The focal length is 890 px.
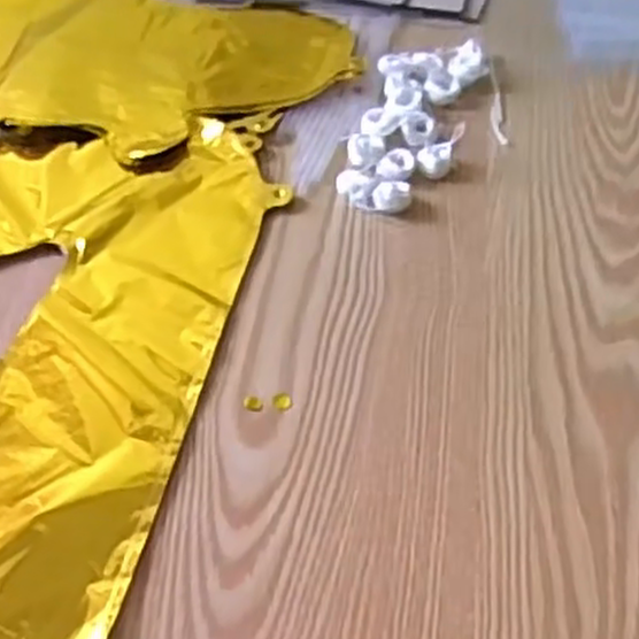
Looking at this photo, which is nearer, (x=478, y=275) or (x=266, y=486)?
(x=266, y=486)

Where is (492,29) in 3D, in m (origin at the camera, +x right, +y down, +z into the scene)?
(0.117, -0.199, 0.625)

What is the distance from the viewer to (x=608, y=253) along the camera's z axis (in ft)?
1.603

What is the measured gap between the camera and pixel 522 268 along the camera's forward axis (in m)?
0.483

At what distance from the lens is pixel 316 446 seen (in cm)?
41.0

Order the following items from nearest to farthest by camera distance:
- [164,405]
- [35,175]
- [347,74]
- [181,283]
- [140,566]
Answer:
[140,566], [164,405], [181,283], [35,175], [347,74]

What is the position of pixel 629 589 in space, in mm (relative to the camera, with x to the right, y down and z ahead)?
(125, 109, 373)

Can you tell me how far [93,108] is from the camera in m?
0.553

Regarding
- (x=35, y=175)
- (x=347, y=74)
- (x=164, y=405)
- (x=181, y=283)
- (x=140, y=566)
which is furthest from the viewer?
(x=347, y=74)

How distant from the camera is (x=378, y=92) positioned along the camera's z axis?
0.575 m

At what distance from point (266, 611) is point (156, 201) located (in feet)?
0.823

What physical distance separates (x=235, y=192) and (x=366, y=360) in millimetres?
136

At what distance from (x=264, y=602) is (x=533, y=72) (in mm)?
396

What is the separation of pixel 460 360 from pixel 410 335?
0.028 m

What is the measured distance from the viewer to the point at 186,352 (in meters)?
0.440

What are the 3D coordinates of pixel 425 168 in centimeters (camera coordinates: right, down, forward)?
(6.1, -8.8, 52.3)

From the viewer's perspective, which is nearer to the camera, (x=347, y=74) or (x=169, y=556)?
(x=169, y=556)

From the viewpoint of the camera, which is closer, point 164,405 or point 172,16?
point 164,405

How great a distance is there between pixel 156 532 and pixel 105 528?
2.2 cm

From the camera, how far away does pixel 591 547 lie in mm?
383

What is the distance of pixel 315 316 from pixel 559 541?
159 mm

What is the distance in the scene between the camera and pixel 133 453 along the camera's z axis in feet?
1.307

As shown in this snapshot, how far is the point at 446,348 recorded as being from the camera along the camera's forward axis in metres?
0.449
